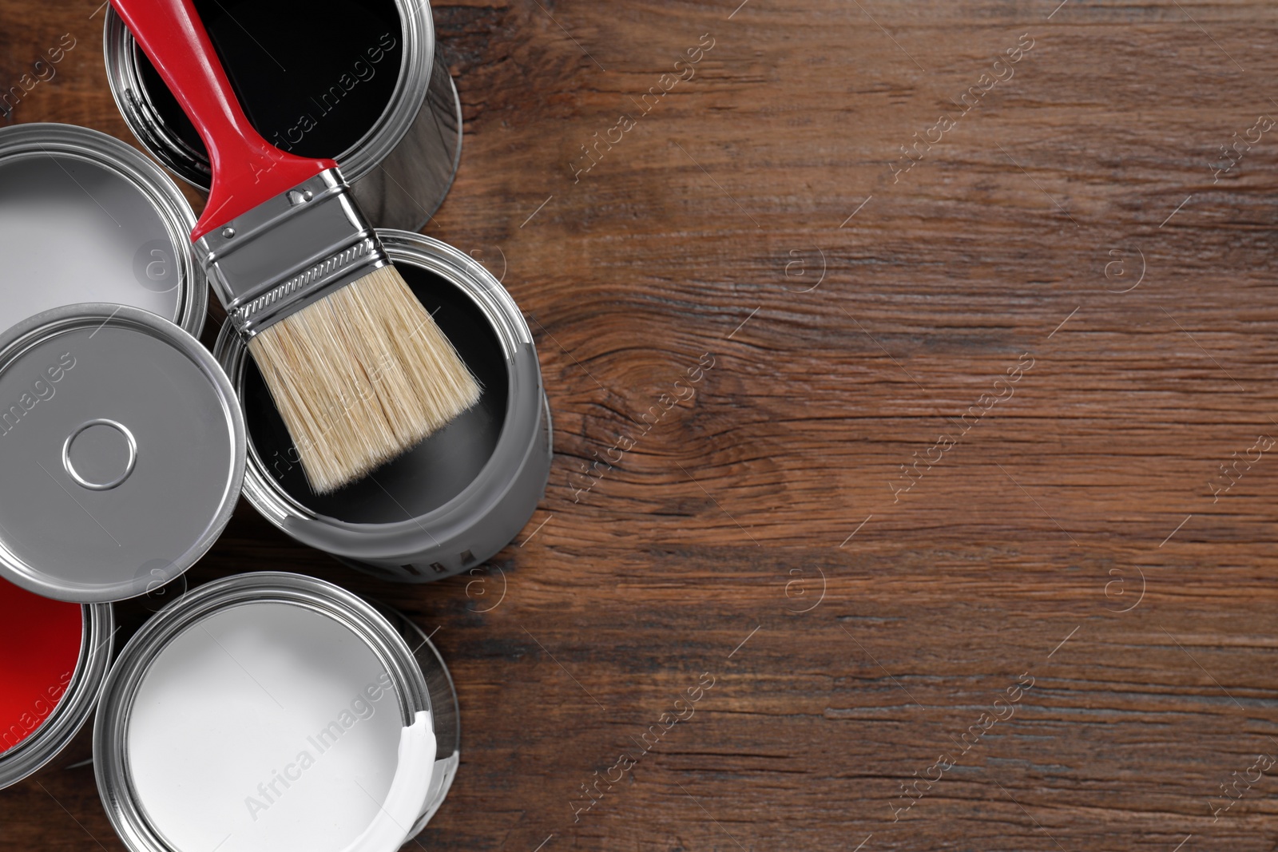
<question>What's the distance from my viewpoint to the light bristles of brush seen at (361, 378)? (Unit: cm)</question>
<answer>32.7 cm.</answer>
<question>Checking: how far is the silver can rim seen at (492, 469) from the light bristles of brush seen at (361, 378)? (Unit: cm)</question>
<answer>5.0 cm.</answer>
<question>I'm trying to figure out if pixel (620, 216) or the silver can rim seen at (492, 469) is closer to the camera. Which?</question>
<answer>The silver can rim seen at (492, 469).</answer>
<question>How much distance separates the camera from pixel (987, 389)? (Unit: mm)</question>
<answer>393 mm.</answer>
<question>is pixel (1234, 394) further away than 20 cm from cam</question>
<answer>Yes.</answer>
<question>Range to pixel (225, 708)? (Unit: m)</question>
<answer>0.354 m.</answer>
